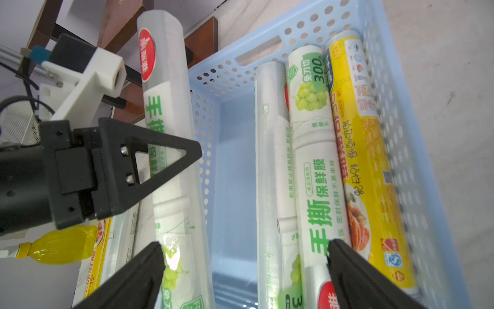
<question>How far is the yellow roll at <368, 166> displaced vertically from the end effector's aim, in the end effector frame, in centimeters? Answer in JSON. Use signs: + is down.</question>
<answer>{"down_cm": -0.6}</answer>
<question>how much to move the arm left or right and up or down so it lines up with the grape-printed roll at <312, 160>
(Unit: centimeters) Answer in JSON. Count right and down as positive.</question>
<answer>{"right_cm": 7.0, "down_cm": 0.0}</answer>
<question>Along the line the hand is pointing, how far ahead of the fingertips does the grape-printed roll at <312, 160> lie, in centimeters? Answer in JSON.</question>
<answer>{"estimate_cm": 9.4}</answer>
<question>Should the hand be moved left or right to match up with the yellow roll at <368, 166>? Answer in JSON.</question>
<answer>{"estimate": "right"}</answer>
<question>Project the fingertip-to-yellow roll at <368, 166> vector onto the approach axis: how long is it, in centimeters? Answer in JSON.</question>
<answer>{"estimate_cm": 7.3}</answer>
